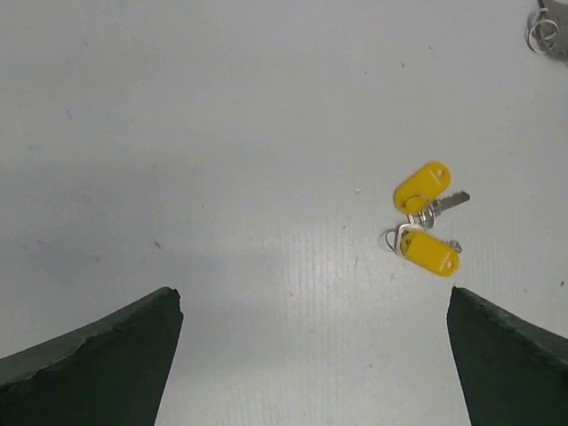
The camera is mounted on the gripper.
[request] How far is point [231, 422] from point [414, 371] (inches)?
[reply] 5.1
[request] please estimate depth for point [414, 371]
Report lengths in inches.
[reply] 12.0
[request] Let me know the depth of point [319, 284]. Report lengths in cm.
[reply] 29.7
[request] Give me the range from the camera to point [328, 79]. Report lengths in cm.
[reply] 30.9
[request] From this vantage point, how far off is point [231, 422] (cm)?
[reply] 27.9
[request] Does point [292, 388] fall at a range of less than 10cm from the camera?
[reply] no
